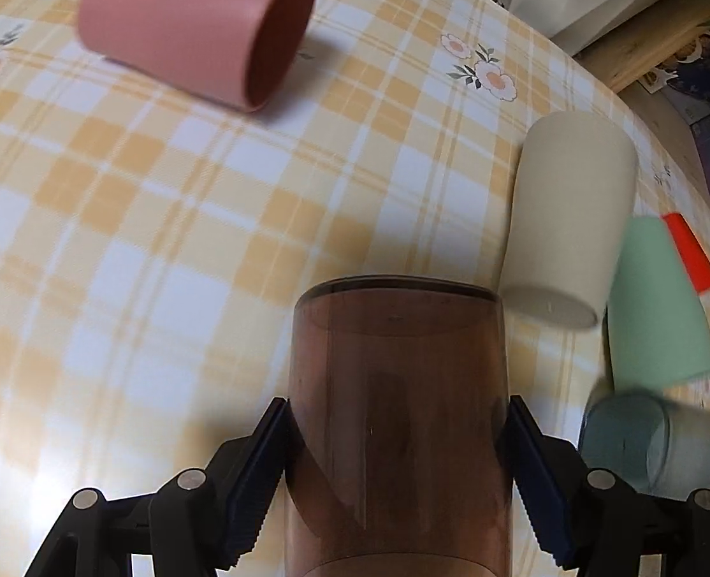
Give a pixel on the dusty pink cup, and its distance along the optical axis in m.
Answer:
[194, 30], 0.117 m

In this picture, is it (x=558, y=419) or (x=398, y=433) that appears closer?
(x=398, y=433)

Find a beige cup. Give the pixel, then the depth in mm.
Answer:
(573, 222), 154 mm

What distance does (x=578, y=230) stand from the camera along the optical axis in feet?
0.50

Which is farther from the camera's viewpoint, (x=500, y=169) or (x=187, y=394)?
(x=500, y=169)

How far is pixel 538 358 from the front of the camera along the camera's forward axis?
7.56 inches

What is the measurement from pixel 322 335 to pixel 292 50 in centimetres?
15.1

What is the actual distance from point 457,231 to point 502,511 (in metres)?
0.14

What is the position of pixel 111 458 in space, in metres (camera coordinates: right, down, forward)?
(-0.093, 0.062, 0.117)

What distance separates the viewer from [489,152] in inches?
8.66

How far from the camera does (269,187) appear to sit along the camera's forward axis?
0.547 ft

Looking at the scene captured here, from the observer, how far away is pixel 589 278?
14.9 cm

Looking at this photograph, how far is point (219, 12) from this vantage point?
11.2 centimetres

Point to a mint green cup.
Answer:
[656, 302]

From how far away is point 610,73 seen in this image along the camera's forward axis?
0.31 m

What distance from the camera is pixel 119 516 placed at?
6.6cm

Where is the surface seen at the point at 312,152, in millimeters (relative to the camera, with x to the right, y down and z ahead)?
(-21, -64, 179)

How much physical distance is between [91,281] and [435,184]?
0.557 feet

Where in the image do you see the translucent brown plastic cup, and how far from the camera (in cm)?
[398,450], 8.8 cm

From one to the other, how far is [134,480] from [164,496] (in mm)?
72

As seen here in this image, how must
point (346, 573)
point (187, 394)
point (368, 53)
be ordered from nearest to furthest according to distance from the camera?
point (346, 573) < point (187, 394) < point (368, 53)
